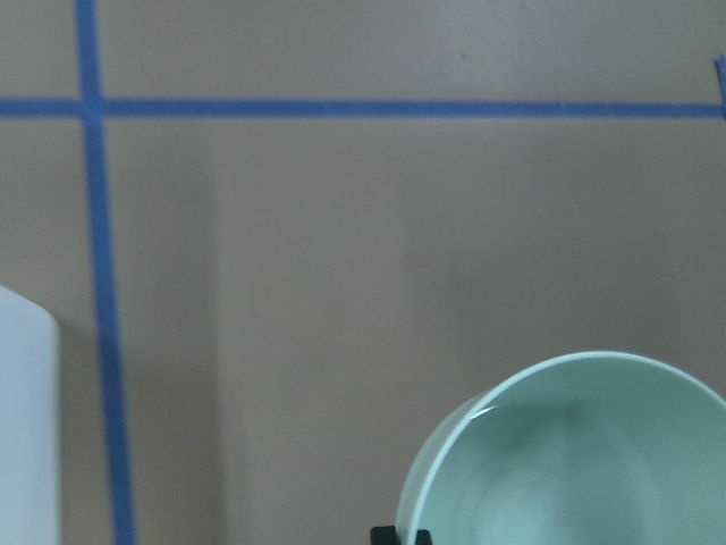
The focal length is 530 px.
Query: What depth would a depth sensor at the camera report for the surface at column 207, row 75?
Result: 271 millimetres
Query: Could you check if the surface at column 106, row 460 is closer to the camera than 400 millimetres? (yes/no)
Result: yes
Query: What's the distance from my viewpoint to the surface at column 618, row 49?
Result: 337 millimetres
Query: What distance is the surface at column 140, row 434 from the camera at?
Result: 245 millimetres
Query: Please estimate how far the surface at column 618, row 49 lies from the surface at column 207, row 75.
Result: 256 millimetres
